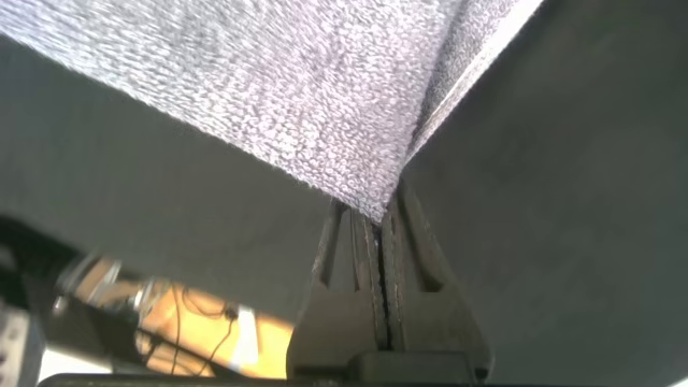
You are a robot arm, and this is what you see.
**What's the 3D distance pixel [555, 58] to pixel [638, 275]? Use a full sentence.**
The straight-line distance between pixel [555, 58] and pixel [638, 275] is 14.9 cm.

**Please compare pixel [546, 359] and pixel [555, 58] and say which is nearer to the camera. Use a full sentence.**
Comparing how far pixel [546, 359] and pixel [555, 58] are from the camera, the nearer is pixel [555, 58].

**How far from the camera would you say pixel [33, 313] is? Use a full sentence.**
Judging by eye, pixel [33, 313] is 27.6 cm from the camera.

